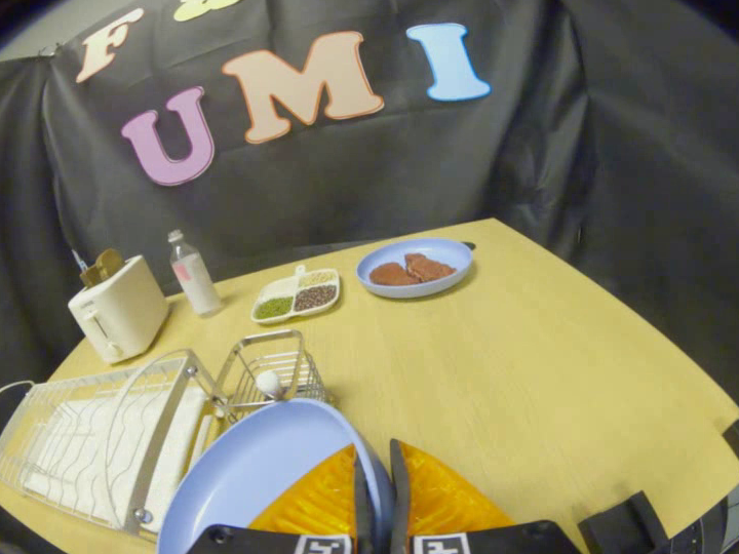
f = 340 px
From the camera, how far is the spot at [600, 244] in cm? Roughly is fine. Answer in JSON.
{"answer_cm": 86}

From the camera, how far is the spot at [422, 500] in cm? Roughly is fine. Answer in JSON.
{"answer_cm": 8}

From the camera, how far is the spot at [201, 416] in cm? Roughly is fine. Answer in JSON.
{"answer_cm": 35}

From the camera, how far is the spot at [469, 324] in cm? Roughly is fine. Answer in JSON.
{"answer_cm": 45}

